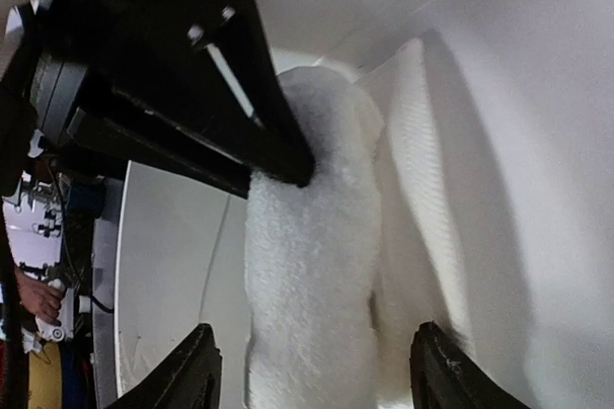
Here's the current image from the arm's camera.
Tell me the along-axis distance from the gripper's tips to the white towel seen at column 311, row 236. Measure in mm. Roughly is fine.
about 20 mm
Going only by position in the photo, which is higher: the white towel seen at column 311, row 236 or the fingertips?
the white towel seen at column 311, row 236
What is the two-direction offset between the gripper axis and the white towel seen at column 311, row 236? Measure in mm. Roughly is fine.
left by 1 mm, then up by 25 mm
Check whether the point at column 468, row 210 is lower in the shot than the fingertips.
no
